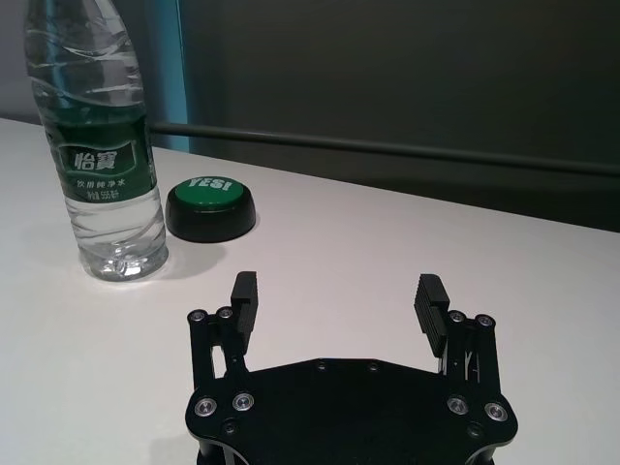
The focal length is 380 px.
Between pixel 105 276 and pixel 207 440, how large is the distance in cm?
23.1

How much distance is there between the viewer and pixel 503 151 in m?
0.771

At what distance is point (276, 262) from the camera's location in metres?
0.321

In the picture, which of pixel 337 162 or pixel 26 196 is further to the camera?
pixel 337 162

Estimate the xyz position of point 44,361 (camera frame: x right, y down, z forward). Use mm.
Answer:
(-157, 73, 222)

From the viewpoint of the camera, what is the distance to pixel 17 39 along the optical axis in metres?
0.557

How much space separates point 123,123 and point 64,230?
0.160m

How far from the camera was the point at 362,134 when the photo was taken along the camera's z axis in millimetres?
827

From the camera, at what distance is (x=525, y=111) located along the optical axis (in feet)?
2.380

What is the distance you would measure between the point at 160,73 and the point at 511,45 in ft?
2.389

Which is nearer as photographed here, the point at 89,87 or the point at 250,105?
the point at 89,87

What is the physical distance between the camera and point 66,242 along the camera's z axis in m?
0.324

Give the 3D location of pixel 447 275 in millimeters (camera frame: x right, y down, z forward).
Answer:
(113, 33, 321)

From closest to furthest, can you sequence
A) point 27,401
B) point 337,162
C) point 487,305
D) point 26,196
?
point 27,401 < point 487,305 < point 26,196 < point 337,162

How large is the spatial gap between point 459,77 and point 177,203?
625 mm

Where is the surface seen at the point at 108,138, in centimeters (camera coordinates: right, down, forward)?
(-12.6, -6.1, 23.6)

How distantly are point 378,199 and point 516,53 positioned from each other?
0.480 metres

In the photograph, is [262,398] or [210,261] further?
[210,261]

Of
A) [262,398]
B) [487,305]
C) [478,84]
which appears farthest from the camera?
[478,84]

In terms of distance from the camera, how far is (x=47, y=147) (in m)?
0.503

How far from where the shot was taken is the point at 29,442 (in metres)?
0.183

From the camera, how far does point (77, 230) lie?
0.270 metres

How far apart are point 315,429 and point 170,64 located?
92.8cm
